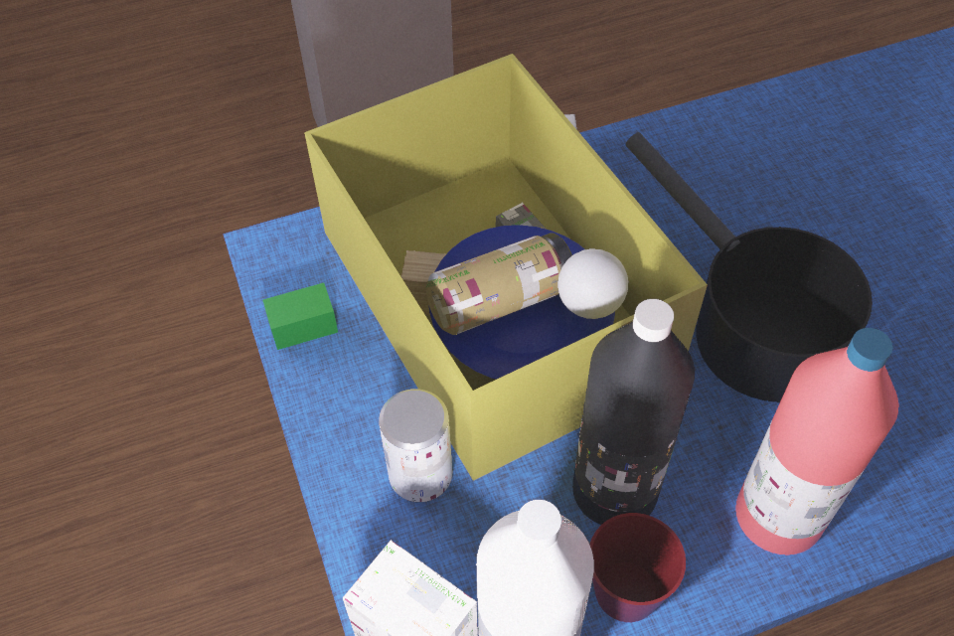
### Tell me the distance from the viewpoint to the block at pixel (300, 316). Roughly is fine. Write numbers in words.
one hundred fourteen centimetres

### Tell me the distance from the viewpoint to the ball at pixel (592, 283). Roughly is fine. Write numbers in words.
one hundred three centimetres

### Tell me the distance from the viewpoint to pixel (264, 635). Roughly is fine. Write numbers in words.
one hundred ninety-one centimetres

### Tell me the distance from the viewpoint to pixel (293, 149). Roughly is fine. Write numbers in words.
two hundred sixty-one centimetres

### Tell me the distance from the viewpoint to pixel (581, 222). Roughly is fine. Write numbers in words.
one hundred twenty centimetres

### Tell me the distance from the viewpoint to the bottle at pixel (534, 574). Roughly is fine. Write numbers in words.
seventy-three centimetres

